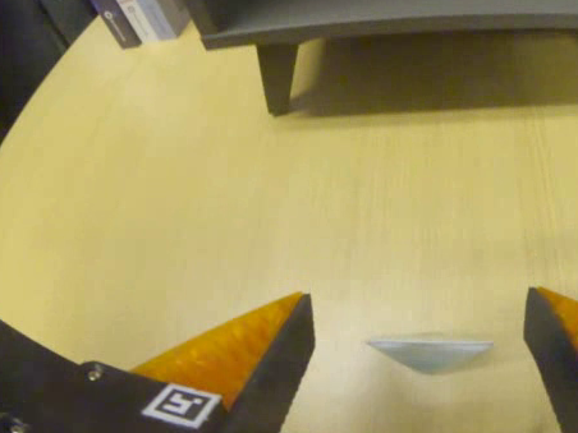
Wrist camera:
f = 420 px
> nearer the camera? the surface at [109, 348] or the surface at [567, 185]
The surface at [567, 185] is in front.
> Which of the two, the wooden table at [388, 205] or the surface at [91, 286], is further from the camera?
The surface at [91, 286] lies farther out.
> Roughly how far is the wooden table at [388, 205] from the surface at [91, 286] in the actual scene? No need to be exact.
Around 288 millimetres, point to point.
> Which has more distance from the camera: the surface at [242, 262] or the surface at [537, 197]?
The surface at [242, 262] is more distant.
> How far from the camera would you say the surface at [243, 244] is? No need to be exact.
That's 324 millimetres.
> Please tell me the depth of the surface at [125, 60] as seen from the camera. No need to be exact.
504 millimetres from the camera.
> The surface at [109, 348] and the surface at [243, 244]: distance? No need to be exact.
I'd say 174 millimetres.
